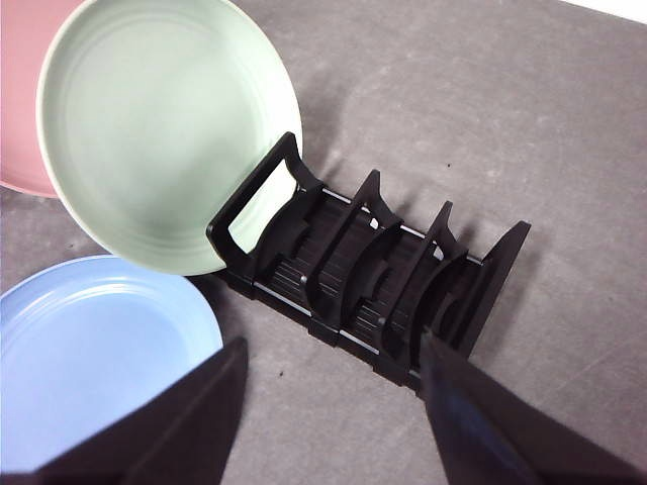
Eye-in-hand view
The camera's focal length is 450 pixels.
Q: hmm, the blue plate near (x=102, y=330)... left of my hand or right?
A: left
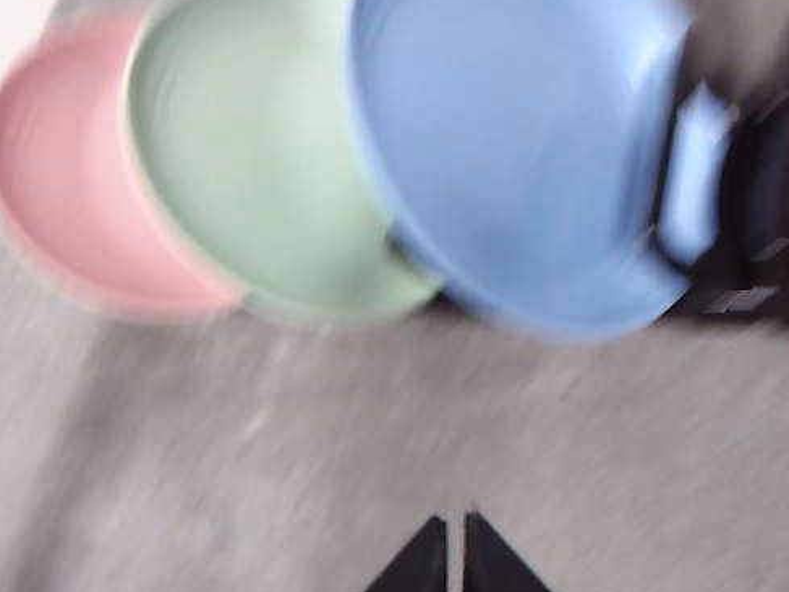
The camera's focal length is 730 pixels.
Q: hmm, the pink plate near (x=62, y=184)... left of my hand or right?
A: left
